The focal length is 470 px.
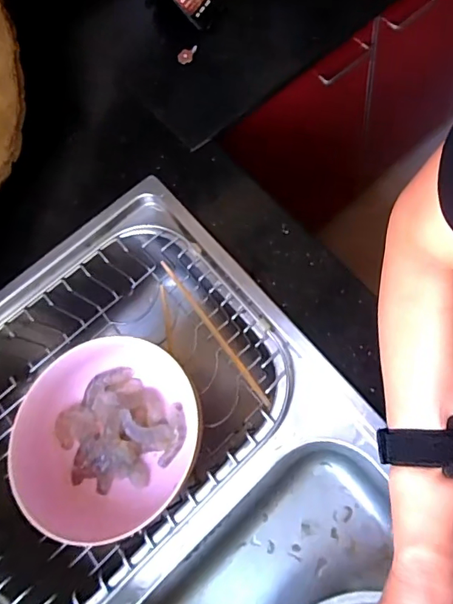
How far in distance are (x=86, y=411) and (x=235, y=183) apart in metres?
0.308

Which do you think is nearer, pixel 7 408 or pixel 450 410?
pixel 450 410

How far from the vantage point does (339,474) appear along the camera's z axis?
638mm

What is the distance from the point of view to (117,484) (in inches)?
21.97

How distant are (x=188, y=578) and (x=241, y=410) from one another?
0.751ft

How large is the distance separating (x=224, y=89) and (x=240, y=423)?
431mm

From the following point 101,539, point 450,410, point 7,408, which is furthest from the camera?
point 7,408

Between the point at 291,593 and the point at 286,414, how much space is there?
10.93 inches

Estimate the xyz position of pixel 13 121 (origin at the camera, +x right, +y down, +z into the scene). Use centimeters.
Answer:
(-24.5, -22.9, 58.3)

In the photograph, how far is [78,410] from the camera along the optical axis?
587 millimetres

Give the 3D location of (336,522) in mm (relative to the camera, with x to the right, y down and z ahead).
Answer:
(152, 263, 635)

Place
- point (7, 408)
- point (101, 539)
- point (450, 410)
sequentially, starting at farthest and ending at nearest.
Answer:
point (7, 408)
point (101, 539)
point (450, 410)

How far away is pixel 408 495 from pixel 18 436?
43.1 centimetres

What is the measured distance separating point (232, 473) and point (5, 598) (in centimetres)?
22.6

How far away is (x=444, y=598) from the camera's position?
0.287 m

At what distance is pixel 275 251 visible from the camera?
1.735ft

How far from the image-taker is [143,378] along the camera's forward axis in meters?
0.589

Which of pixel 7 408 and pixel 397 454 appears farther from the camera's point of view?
pixel 7 408

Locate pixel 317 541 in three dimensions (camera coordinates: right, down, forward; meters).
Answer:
(0.127, 0.283, 0.638)

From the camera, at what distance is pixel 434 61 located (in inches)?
45.00

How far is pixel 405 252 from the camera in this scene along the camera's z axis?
29.1 centimetres

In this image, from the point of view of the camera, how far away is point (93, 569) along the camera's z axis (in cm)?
56.4
